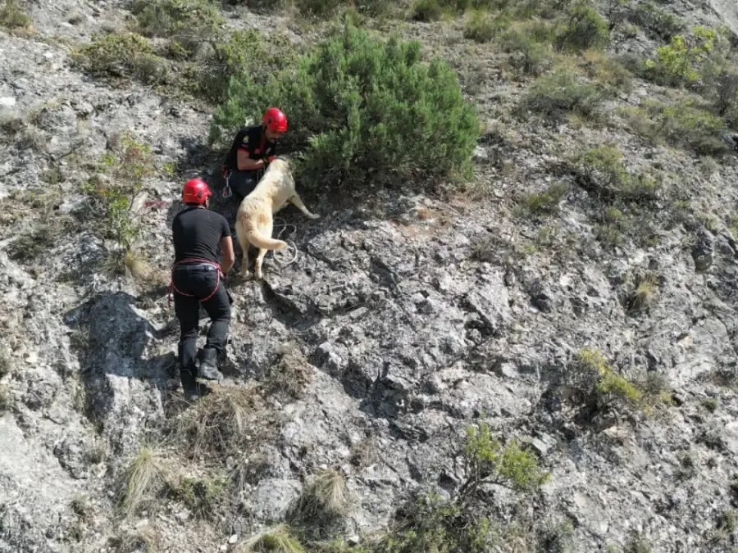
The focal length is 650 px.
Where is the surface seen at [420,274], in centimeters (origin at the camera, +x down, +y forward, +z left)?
(-2, 659, -52)

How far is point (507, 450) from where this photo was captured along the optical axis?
205 inches

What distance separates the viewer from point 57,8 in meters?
9.54

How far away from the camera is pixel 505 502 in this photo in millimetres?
5355

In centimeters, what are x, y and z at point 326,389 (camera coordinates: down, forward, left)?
(100, 569, 38)

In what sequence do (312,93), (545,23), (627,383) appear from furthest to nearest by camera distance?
1. (545,23)
2. (312,93)
3. (627,383)

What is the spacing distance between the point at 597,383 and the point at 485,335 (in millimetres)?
1121

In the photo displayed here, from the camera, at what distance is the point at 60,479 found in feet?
15.7

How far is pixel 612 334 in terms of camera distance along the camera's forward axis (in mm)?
6815

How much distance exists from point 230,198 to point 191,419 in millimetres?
2789

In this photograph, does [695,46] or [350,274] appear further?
[695,46]

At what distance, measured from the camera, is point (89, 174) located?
23.0 feet

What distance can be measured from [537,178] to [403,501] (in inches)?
182

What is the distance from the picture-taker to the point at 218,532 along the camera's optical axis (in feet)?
15.7

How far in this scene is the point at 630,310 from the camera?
7154 mm

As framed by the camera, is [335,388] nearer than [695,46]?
Yes

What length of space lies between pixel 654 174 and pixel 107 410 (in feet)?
23.7

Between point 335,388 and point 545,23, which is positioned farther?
point 545,23

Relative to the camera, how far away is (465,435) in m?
5.58

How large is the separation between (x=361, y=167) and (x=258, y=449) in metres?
3.51

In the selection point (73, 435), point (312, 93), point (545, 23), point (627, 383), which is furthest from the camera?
point (545, 23)

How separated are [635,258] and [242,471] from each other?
510 centimetres

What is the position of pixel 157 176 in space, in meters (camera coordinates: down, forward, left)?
(-1.13, 7.23, 2.40)
